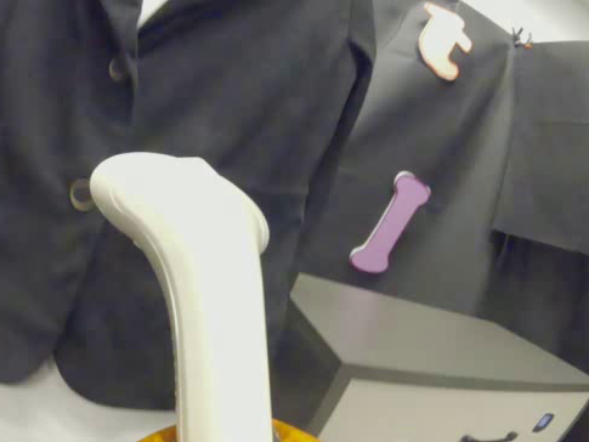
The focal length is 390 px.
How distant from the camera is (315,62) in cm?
35.3

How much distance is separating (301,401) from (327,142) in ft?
0.890

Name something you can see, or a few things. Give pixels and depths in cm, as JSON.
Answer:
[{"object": "dark jacket", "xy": [16, 190], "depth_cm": 24.2}, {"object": "grey cabinet", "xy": [429, 384], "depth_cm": 29.4}, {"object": "white shirt", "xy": [16, 426], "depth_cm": 23.3}, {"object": "garment steamer", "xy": [204, 311], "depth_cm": 11.8}]

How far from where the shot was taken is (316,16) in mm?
358

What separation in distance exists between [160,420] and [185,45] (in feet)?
1.248

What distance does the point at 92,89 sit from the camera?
26.7cm

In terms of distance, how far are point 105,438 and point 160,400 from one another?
7.4 centimetres

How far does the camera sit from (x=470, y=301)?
1114 millimetres

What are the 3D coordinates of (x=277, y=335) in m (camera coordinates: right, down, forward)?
(-0.015, 0.126, 0.363)

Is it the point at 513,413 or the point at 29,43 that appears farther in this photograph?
the point at 513,413

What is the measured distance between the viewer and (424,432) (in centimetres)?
31.5

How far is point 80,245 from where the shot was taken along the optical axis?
0.869ft

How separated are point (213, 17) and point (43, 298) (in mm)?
314

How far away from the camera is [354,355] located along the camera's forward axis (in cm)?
28.5

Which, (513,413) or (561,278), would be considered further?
(561,278)

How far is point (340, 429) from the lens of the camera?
11.11 inches

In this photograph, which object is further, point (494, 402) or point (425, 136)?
point (425, 136)

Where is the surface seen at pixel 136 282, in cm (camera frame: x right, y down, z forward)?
(-12.4, 5.4, 28.7)
